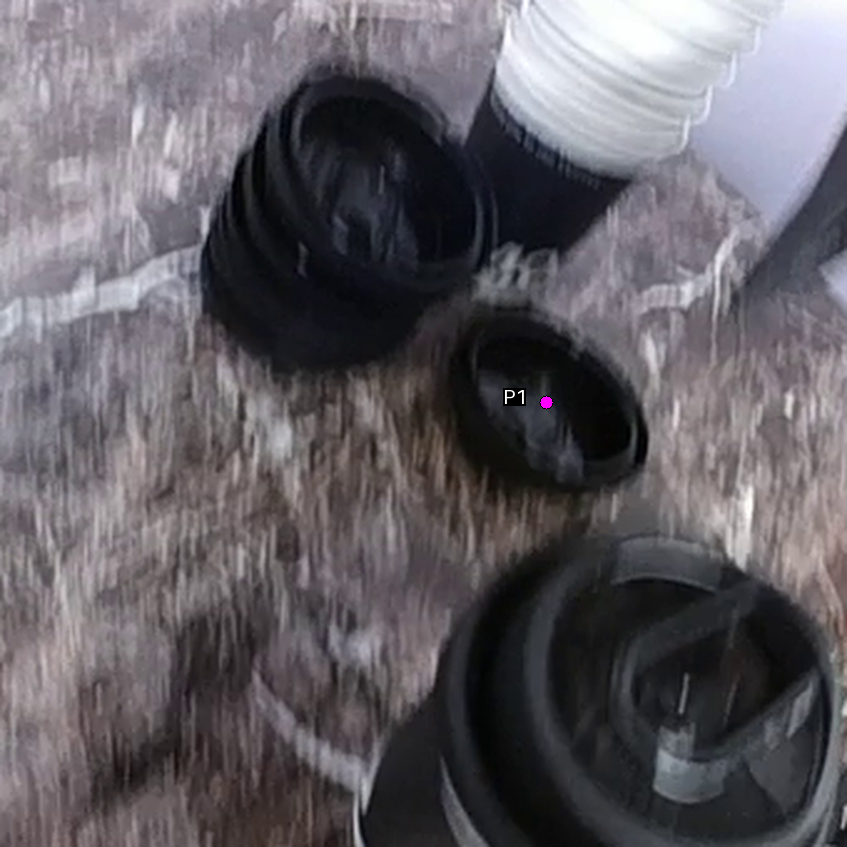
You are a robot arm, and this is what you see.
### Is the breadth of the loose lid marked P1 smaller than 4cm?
No

